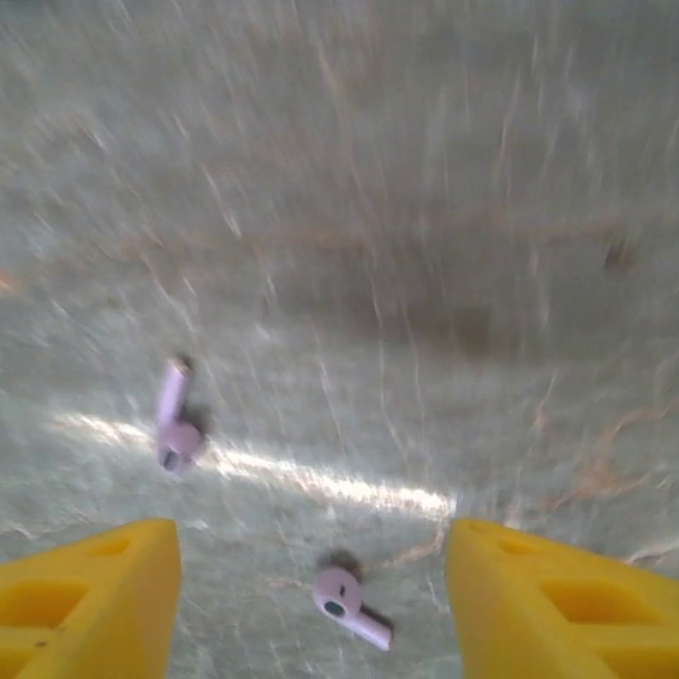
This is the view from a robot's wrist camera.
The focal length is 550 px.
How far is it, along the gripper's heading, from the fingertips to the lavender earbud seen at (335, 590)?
About 45 millimetres.

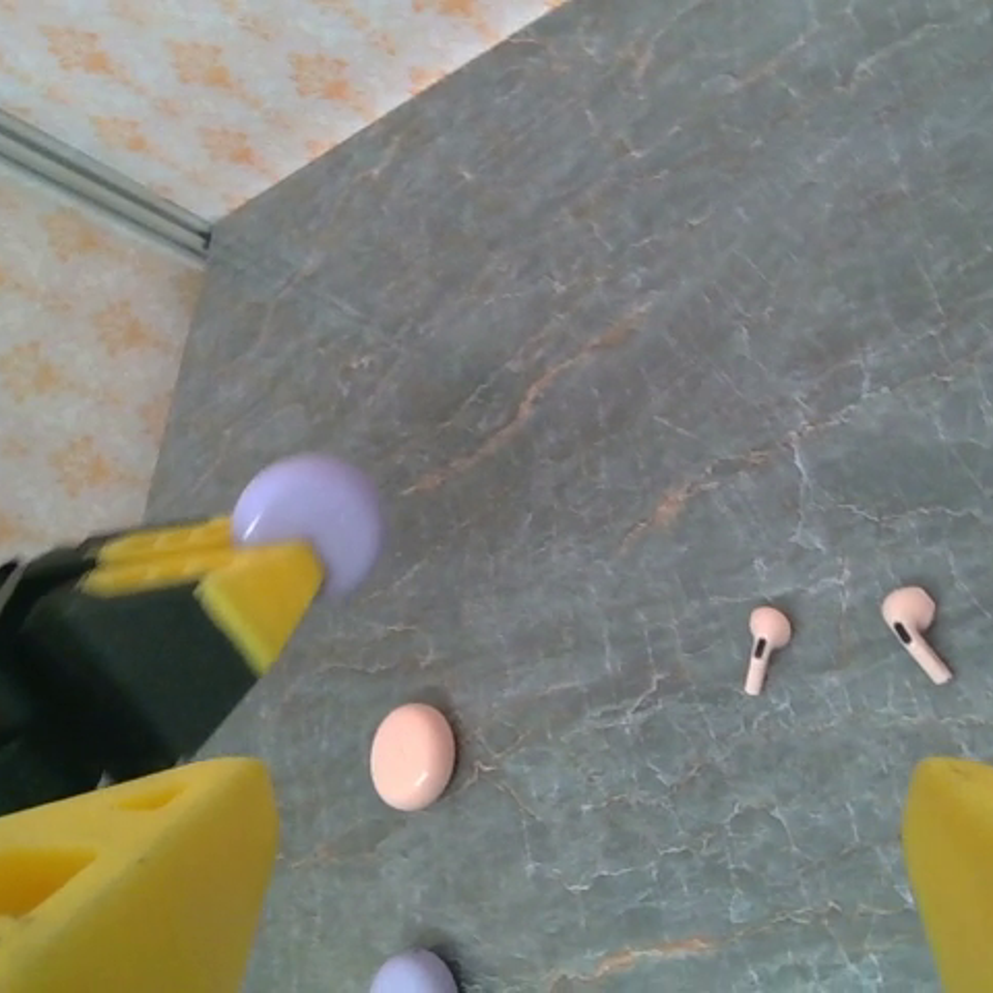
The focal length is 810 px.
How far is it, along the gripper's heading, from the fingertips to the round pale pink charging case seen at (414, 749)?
About 219 millimetres.

